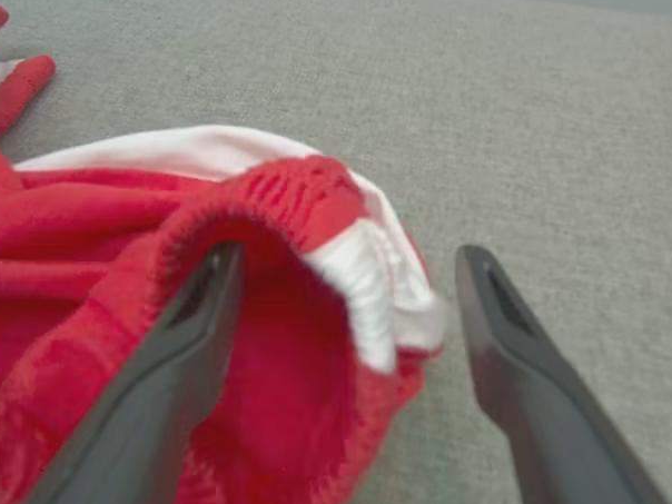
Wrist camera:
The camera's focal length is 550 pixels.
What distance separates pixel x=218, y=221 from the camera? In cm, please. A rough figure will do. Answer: 10 cm
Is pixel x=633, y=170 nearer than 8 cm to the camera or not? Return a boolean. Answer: false
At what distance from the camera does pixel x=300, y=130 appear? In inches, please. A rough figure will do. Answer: 8 in
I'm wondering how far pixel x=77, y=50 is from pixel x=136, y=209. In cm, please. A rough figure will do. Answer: 14 cm
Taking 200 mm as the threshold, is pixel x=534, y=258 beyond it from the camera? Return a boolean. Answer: false
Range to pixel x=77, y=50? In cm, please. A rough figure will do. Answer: 23 cm
